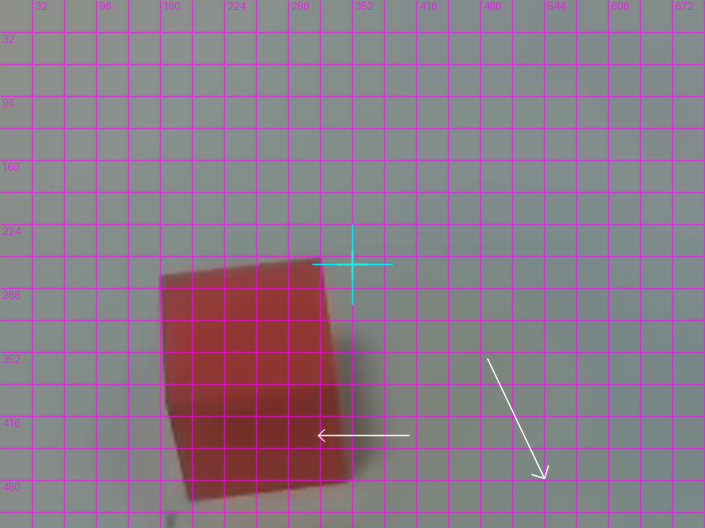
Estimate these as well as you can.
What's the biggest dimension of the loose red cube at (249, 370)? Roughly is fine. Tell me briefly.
65 mm, roughly.
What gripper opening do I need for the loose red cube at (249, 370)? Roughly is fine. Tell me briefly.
Probably around 46 mm.
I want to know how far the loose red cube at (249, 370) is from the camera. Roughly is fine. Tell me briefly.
Somewhere near 397 mm.
